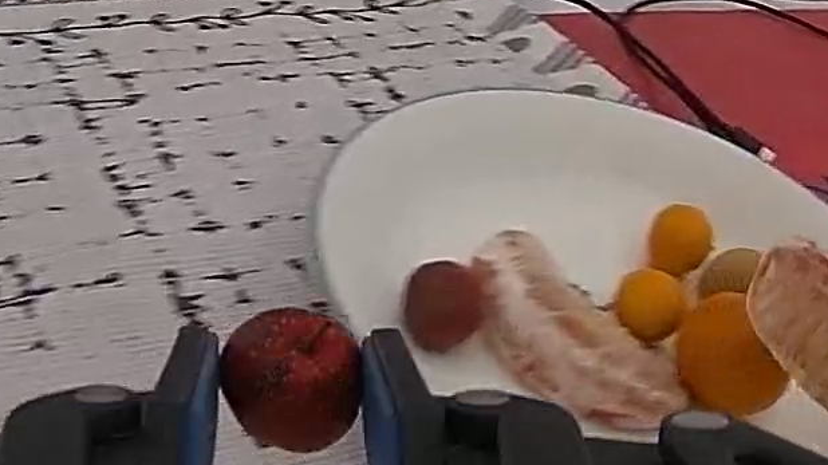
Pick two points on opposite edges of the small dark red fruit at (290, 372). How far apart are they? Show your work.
Physical size ≈ 2.1 cm
Endpoints: (290, 307), (290, 452)
Apparent size = 452 - 307 = 145 px
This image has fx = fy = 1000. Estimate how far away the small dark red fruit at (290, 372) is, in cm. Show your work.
Distance from the camera = focal length * physical size / apparent size = 1000 * 2.1 / 145 = 14.5 cm
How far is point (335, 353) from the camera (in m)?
0.138
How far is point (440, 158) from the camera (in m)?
0.336
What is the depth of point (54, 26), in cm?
42.7
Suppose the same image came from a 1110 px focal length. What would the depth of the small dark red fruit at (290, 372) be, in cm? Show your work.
Distance from the camera = focal length * physical size / apparent size = 1110 * 2.1 / 145 = 16.1 cm
